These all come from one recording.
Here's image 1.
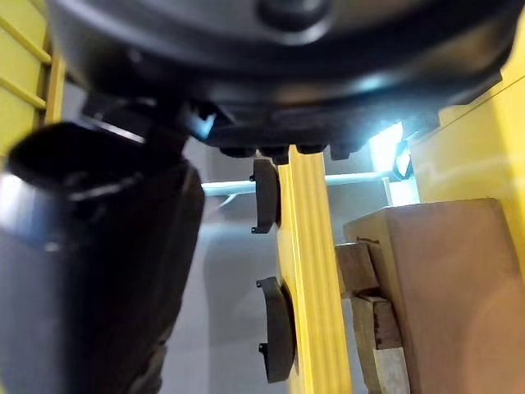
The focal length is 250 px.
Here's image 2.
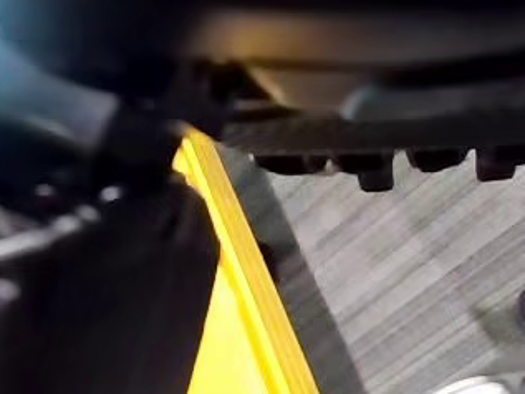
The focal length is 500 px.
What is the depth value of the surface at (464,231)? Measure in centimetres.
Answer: 61.2
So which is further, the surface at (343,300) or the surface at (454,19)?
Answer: surface at (343,300)
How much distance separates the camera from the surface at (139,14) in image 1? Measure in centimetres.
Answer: 4.5
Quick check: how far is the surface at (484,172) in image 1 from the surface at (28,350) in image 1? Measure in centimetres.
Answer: 81.7
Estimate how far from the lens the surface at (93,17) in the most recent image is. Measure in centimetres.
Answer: 5.4
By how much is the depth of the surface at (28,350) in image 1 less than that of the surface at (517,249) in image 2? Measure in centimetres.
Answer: 52.3
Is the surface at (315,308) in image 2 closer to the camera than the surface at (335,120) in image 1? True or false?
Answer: false
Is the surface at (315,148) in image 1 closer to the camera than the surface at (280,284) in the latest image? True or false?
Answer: true
